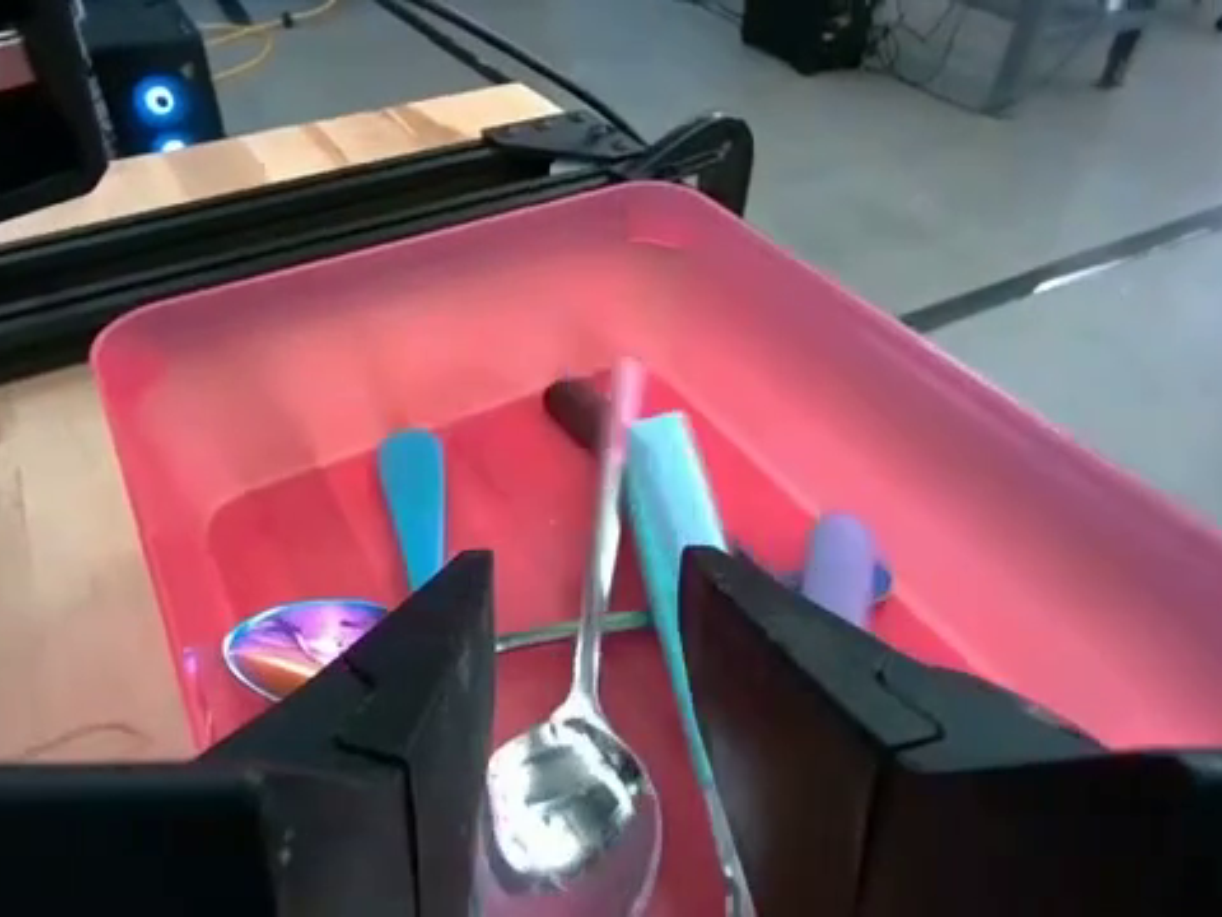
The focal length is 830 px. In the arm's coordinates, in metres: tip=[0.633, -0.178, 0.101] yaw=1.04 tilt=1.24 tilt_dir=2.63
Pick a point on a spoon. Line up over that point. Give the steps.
Spoon: pixel (571, 803)
Going straight down, the gripper lands at: (613, 894)
Offset right in the picture: about -0.009 m
Offset up in the picture: about 0.017 m
Picture right, in the arm's axes = (cos(yaw), sin(yaw)) = (cos(1.04), sin(1.04)) = (0.506, 0.862)
Picture up, in the arm's axes = (-sin(yaw), cos(yaw)) = (-0.862, 0.506)
Move = offset right * picture right + offset up * picture up = -0.009 * (0.506, 0.862) + 0.017 * (-0.862, 0.506) = (-0.019, 0.001) m
Target = tip + move = (0.633, -0.178) + (-0.019, 0.001) = (0.614, -0.177) m
Length of the move = sqrt((-0.019)^2 + 0.001^2) = 0.019 m
Lined up before moving (within 0.02 m)? 0.019 < 0.02, so yes
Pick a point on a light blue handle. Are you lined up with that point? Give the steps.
Light blue handle: pixel (408, 454)
Going straight down, the gripper lands at: (613, 894)
Offset right in the picture: about -0.059 m
Offset up in the picture: about 0.139 m
Picture right, in the arm's axes = (cos(yaw), sin(yaw)) = (cos(1.04), sin(1.04)) = (0.506, 0.862)
Picture up, in the arm's axes = (-sin(yaw), cos(yaw)) = (-0.862, 0.506)
Move = offset right * picture right + offset up * picture up = -0.059 * (0.506, 0.862) + 0.139 * (-0.862, 0.506) = (-0.150, 0.019) m
Target = tip + move = (0.633, -0.178) + (-0.150, 0.019) = (0.483, -0.159) m
Length of the move = sqrt((-0.150)^2 + 0.019^2) = 0.151 m
Lined up (within 0.02 m)? 0.151 >= 0.02, so no
